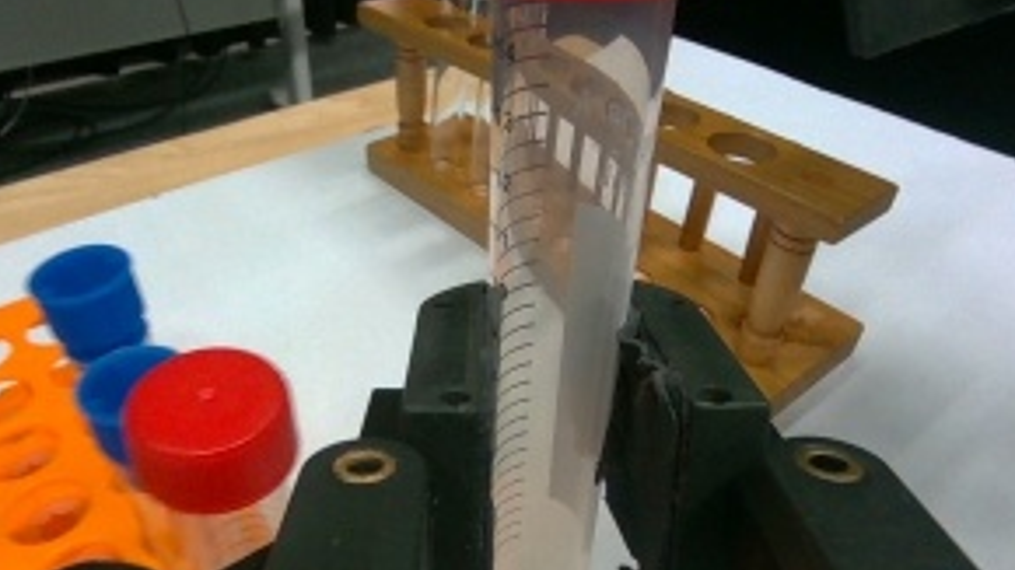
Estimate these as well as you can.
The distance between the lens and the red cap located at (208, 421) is 9.4 cm.
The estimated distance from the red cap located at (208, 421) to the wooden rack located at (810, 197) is 18.9 cm.
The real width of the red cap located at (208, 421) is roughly 2.0 cm.
